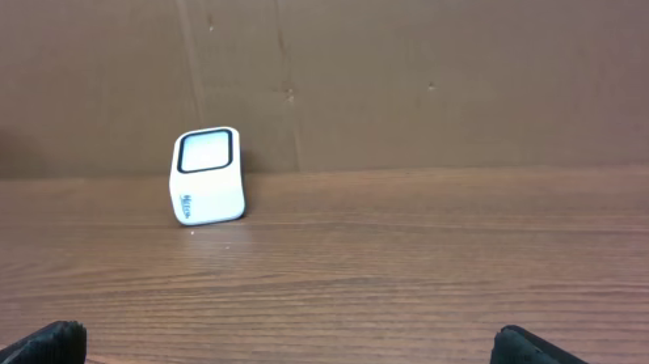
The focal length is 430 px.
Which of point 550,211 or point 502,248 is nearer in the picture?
point 502,248

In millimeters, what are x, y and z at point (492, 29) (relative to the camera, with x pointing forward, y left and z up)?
(528, -200, 183)

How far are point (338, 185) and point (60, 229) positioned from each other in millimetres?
386

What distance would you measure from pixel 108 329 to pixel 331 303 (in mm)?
203

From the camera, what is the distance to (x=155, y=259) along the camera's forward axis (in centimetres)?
46.3

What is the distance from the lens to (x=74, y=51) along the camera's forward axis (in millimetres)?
637

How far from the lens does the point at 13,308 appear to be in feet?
1.32

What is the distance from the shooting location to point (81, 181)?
710mm

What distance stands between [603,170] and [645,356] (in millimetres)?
320

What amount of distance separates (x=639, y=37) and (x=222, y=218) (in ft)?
1.72

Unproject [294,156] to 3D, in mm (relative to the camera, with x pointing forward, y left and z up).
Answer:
(648, 47, 39)

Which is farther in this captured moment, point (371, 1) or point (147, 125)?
point (147, 125)

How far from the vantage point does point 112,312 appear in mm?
386

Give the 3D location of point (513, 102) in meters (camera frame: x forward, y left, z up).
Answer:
(0.560, -0.238, 0.100)

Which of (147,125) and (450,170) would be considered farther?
(147,125)

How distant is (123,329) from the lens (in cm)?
36.4

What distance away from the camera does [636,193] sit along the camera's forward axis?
0.50m

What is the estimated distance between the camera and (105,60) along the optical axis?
635mm

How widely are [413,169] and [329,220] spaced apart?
17.7 centimetres

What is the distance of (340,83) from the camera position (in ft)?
1.93

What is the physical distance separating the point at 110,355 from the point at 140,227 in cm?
22.8

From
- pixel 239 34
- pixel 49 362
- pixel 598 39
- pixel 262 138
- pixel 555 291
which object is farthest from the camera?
pixel 262 138

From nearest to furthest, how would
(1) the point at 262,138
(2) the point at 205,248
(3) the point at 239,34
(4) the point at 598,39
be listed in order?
(2) the point at 205,248, (4) the point at 598,39, (3) the point at 239,34, (1) the point at 262,138
